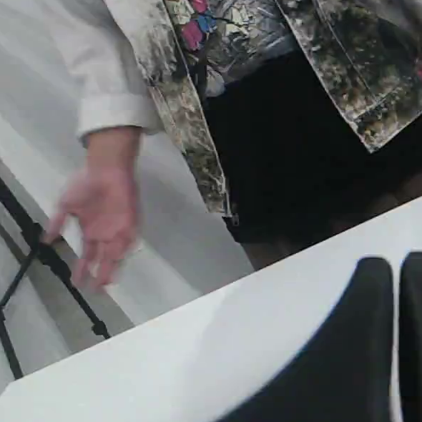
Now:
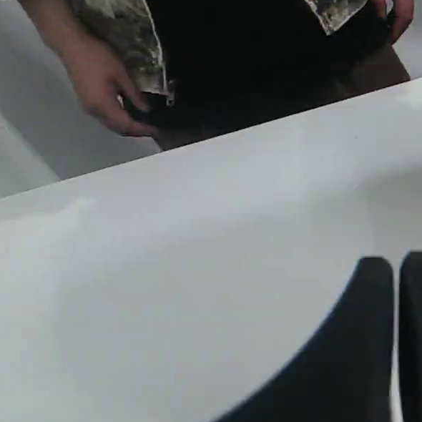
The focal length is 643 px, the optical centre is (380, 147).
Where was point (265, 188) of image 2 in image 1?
hidden
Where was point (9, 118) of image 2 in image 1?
[146, 243]
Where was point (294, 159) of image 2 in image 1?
[409, 251]
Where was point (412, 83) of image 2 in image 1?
out of view
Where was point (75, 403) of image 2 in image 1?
out of view
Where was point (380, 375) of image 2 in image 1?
on the gripper
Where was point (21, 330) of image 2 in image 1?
out of view
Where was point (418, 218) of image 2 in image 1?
out of view
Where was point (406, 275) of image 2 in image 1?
on the gripper
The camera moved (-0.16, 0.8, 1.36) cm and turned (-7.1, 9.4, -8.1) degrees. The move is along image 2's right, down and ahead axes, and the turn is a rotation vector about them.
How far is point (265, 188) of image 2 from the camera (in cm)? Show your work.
Same point in image 1: hidden, so can't triangulate
Depth ≈ 57.4 cm
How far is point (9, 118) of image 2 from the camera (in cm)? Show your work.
Same point in image 1: (146, 243)
Lens distortion: too large to triangulate
Depth ≈ 110.6 cm
